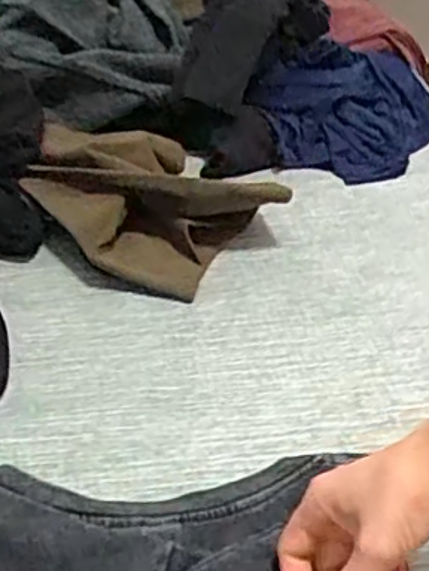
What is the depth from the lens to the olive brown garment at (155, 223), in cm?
75.8
